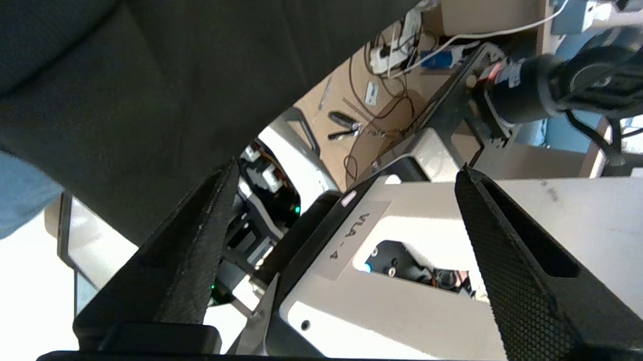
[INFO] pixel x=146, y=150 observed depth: 18.7cm.
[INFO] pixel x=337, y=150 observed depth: 112.3cm.
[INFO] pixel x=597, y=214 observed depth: 19.0cm.
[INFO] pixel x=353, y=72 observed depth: 112.7cm.
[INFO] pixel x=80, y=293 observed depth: 54.9cm.
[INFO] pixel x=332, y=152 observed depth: 110.7cm.
